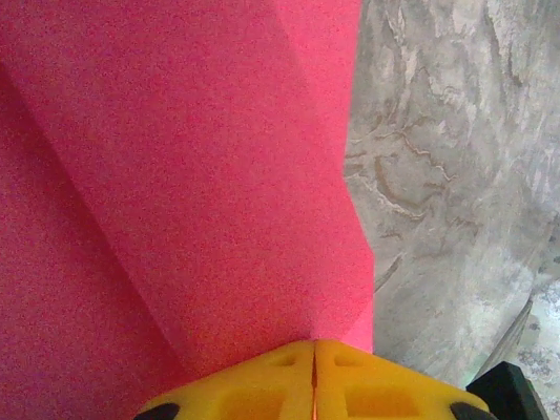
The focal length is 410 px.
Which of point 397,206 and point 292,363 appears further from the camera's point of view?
point 397,206

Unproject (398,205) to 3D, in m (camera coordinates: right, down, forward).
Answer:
(0.039, -0.002, 0.134)

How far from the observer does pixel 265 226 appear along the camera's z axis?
7.3cm

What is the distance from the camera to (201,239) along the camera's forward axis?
0.216 ft

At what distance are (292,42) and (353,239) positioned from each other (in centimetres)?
4.3

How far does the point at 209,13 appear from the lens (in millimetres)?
56

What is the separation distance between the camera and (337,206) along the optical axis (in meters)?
0.084

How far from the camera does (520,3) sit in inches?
6.32

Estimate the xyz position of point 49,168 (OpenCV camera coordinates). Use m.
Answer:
(-0.028, -0.005, 0.051)

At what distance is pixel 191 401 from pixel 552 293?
26.92 inches

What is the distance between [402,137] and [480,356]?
1.114 ft

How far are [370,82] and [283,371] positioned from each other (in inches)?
2.71

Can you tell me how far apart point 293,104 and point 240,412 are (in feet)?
0.177

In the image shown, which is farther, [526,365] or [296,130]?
[526,365]

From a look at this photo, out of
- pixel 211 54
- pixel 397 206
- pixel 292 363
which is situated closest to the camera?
pixel 211 54

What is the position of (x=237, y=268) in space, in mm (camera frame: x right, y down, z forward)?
(-7, 10, 72)

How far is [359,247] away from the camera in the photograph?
3.66 inches

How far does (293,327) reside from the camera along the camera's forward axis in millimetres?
85

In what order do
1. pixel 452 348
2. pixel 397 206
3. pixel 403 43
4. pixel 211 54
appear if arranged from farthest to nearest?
pixel 452 348 > pixel 397 206 > pixel 403 43 > pixel 211 54

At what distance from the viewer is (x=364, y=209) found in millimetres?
118

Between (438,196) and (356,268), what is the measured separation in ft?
0.268

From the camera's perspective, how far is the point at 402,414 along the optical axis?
68 mm

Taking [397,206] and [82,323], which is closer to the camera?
[82,323]
